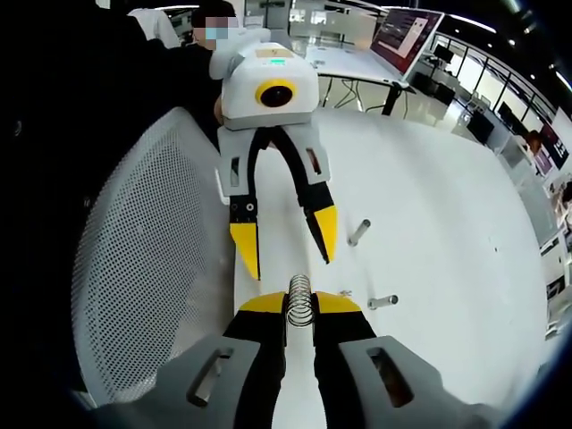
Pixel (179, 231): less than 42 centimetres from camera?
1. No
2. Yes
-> 2
